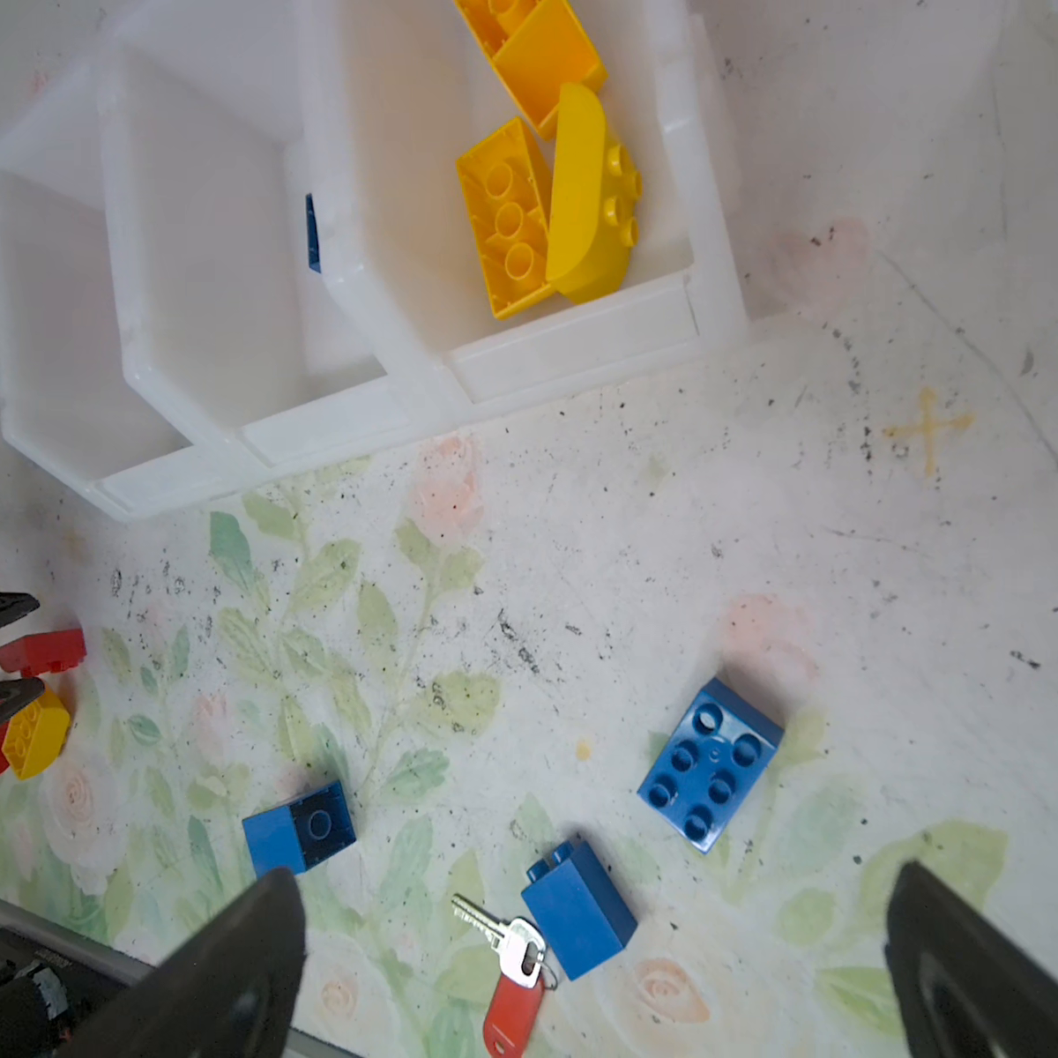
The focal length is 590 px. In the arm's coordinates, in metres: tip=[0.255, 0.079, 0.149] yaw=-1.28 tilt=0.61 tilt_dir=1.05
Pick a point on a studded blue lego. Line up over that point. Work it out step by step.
Studded blue lego: pixel (725, 743)
Spot straight below the gripper: (762, 687)
Error right in the image ≈ -0.009 m
Error up in the image ≈ -0.015 m
Image right, in the arm's axes = (cos(yaw), sin(yaw)) = (cos(-1.28), sin(-1.28)) = (0.287, -0.958)
Image up, in the arm's axes = (-sin(yaw), cos(yaw)) = (0.958, 0.287)
Move = error right * image right + error up * image up = -0.009 * (0.287, -0.958) + (-0.015) * (0.958, 0.287) = (-0.017, 0.004) m
Target = tip + move = (0.255, 0.079) + (-0.017, 0.004) = (0.238, 0.083) m
Length of the move = sqrt((-0.017)^2 + 0.004^2) = 0.017 m
Already lined up (within 0.02 m)? 0.017 < 0.02, so yes
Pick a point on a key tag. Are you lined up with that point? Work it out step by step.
Key tag: pixel (513, 1011)
Spot straight below the gripper: (762, 687)
Error right in the image ≈ -0.107 m
Error up in the image ≈ -0.149 m
Image right, in the arm's axes = (cos(yaw), sin(yaw)) = (cos(-1.28), sin(-1.28)) = (0.287, -0.958)
Image up, in the arm's axes = (-sin(yaw), cos(yaw)) = (0.958, 0.287)
Move = error right * image right + error up * image up = -0.107 * (0.287, -0.958) + (-0.149) * (0.958, 0.287) = (-0.173, 0.060) m
Target = tip + move = (0.255, 0.079) + (-0.173, 0.060) = (0.082, 0.139) m
Length of the move = sqrt((-0.173)^2 + 0.060^2) = 0.183 m
Lined up (within 0.02 m)? 0.183 >= 0.02, so no
